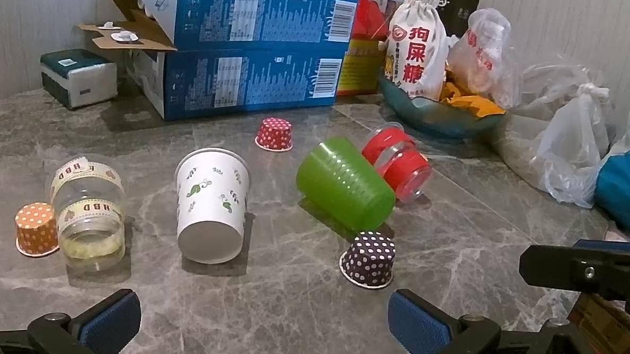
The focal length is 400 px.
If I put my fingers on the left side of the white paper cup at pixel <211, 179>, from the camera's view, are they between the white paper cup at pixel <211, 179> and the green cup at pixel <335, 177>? No.
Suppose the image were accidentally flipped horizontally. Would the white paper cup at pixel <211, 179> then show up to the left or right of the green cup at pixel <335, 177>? Right.
